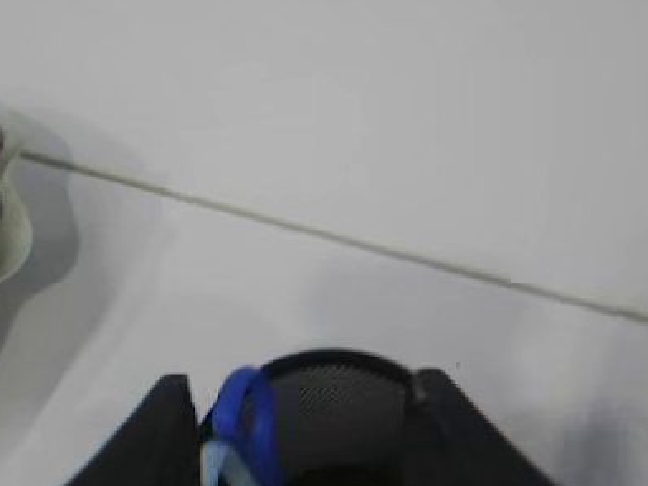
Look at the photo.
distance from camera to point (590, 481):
321 mm
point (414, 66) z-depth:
461 mm
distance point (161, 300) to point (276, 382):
149 mm
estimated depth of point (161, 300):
382 mm
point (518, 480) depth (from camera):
88 mm
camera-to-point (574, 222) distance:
391 mm
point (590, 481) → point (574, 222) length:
125 mm
